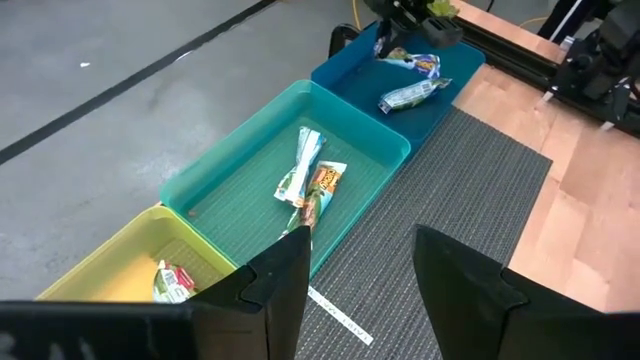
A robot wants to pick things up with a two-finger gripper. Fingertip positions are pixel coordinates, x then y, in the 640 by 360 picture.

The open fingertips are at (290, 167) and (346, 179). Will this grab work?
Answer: Yes

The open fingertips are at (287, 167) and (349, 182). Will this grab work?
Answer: Yes

